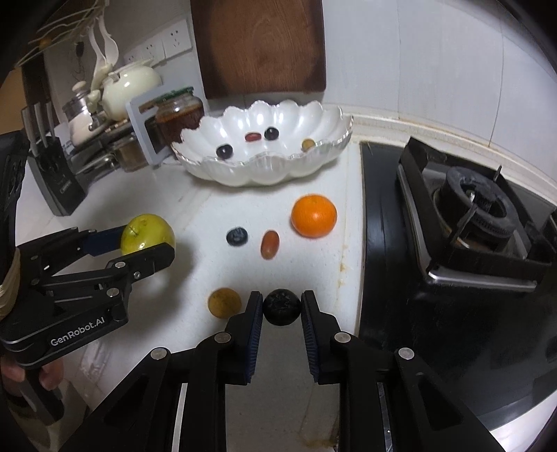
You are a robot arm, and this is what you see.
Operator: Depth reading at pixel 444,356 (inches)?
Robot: approx. 4.5 inches
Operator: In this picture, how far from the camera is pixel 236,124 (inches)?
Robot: approx. 15.2 inches
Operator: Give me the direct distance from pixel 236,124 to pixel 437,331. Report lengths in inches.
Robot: approx. 18.1 inches
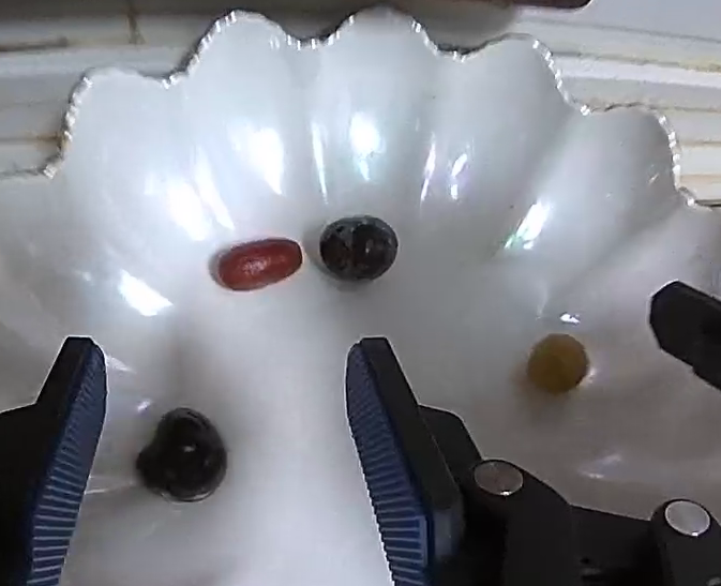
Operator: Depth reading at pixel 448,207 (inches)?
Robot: approx. 11.1 inches
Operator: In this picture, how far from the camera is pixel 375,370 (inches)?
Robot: approx. 4.3 inches
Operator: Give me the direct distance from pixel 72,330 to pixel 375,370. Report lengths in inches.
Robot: approx. 5.4 inches
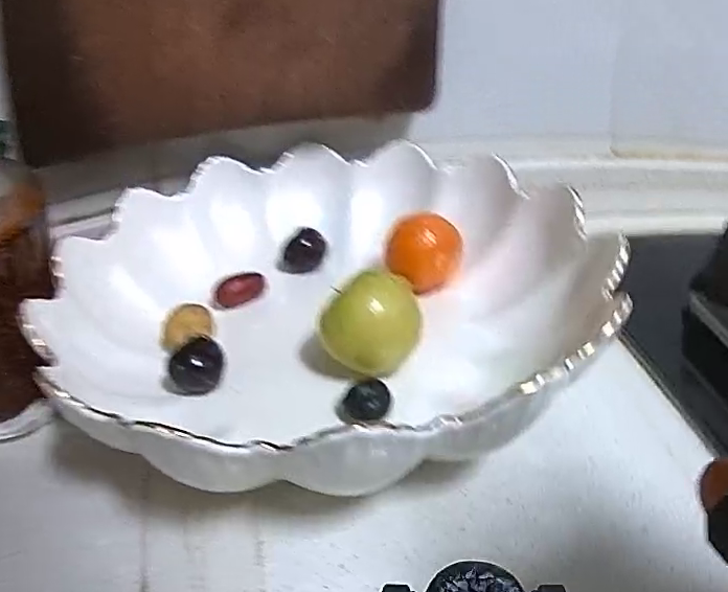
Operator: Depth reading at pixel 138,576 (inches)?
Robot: approx. 8.9 inches
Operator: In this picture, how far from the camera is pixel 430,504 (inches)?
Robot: approx. 9.8 inches
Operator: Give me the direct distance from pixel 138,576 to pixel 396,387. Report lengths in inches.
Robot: approx. 5.7 inches
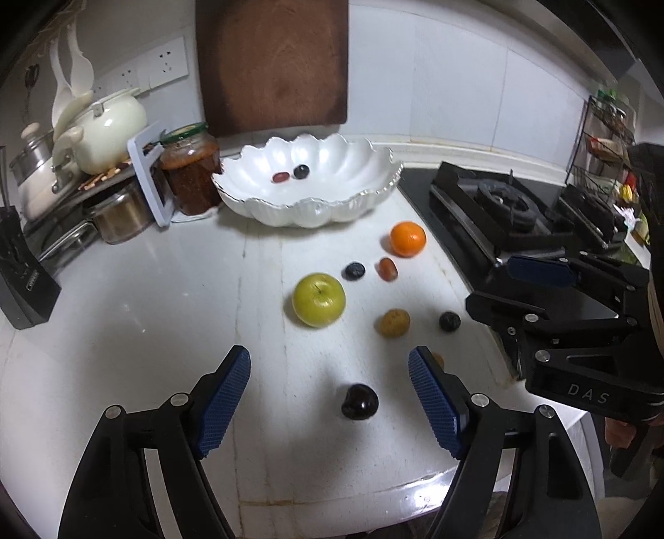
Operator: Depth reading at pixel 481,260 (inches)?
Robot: approx. 11.6 inches
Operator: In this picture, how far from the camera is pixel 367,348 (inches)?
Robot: approx. 8.8 inches
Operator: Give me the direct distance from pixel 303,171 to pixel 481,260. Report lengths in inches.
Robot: approx. 12.7 inches
